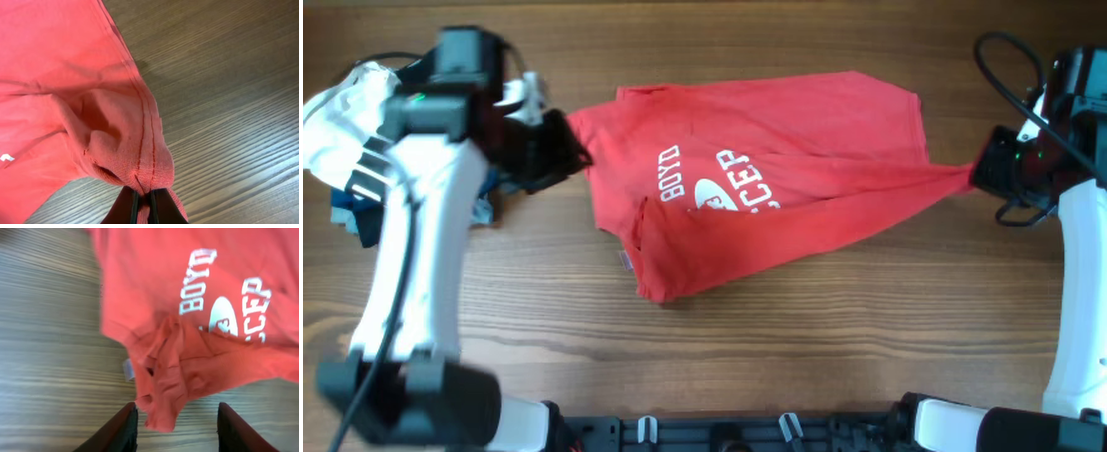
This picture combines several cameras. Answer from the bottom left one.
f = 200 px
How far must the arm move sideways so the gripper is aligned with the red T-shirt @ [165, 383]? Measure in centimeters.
Close to 2 cm to the left.
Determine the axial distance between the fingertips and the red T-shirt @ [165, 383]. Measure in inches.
6 in from the fingertips.
